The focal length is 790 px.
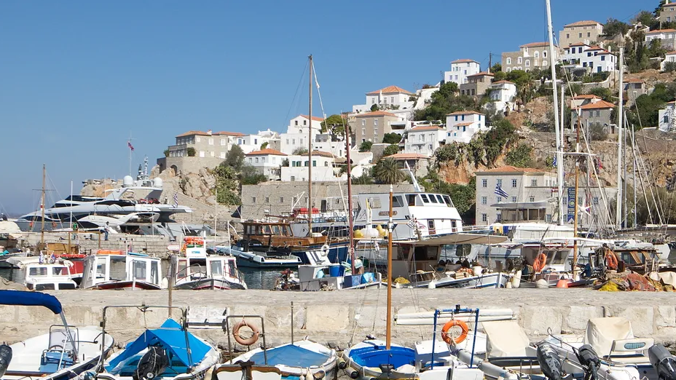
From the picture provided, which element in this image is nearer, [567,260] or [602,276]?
[602,276]

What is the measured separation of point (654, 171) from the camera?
252 feet

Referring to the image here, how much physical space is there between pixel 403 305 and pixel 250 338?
3.82 metres

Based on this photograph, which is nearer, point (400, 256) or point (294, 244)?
point (400, 256)

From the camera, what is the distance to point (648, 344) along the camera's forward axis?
1389 centimetres

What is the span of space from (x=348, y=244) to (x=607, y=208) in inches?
461

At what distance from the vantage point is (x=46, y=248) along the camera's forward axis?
152ft

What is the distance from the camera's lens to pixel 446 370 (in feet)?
40.4

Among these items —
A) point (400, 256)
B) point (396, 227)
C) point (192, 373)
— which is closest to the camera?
point (192, 373)

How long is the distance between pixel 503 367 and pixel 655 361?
2609 millimetres

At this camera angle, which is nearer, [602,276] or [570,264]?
[602,276]

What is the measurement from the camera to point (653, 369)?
1394 cm

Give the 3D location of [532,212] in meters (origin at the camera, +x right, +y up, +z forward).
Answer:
(10.26, -1.18, 40.94)

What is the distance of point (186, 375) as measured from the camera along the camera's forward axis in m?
13.0

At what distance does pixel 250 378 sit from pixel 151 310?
419 cm

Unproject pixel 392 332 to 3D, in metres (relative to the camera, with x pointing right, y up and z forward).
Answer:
(1.12, -2.90, 15.91)

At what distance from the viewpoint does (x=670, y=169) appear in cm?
7735

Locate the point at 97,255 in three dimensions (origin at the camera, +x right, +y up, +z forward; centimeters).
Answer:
(-699, -193, 2341)

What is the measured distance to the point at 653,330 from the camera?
16.1 m

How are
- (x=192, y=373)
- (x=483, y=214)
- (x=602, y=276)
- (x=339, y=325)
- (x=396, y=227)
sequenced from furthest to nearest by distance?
(x=483, y=214) > (x=396, y=227) > (x=602, y=276) > (x=339, y=325) > (x=192, y=373)

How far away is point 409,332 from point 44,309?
749cm

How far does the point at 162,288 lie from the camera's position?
2308cm

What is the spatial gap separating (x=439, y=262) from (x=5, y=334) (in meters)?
13.4
